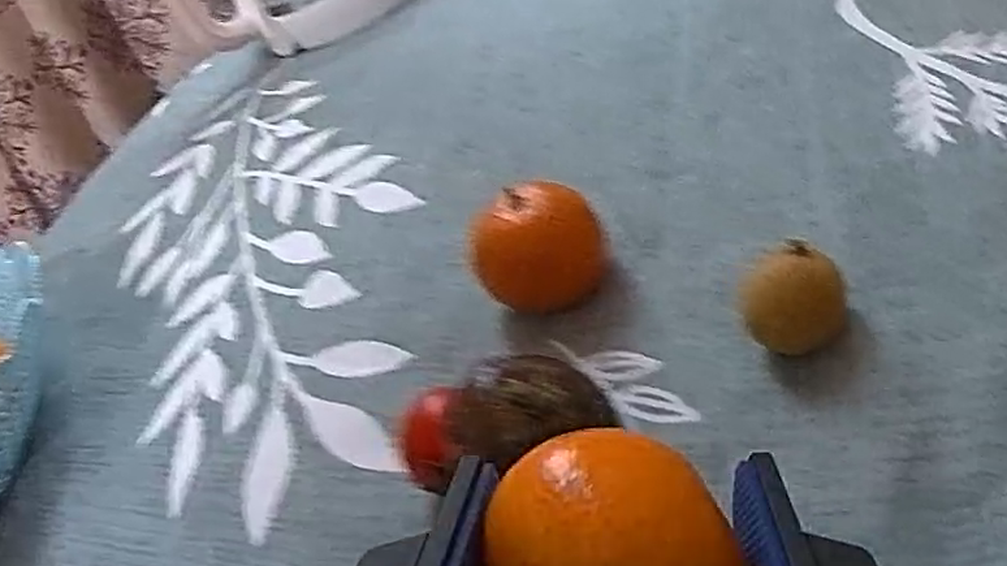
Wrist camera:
### Does a rightward nudge carry the small yellow fruit @ (792, 292) away from the centre or toward the centre of the image?
away from the centre

### If the image were rotated 180 degrees in its own plane, which side of the red tomato @ (424, 433) would the orange @ (612, 556) be on, right or left?
left

### If this photo is mirrored horizontally, which side of the small yellow fruit @ (792, 292) will the red tomato @ (424, 433) be on, right or left?
right

